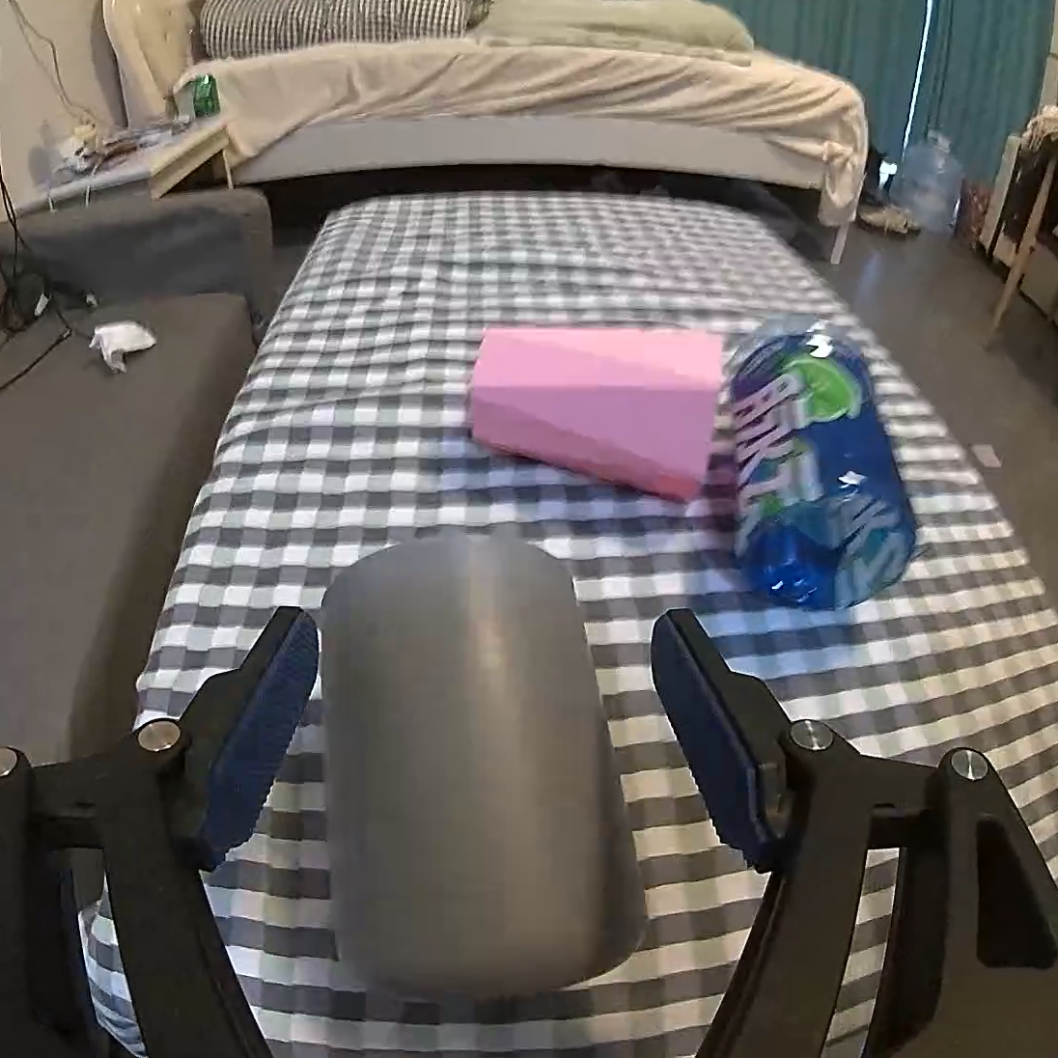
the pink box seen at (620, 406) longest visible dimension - 9.2 centimetres
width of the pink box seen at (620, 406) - 5.6 centimetres
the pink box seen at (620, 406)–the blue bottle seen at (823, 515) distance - 8.3 centimetres
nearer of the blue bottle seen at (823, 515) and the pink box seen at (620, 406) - the blue bottle
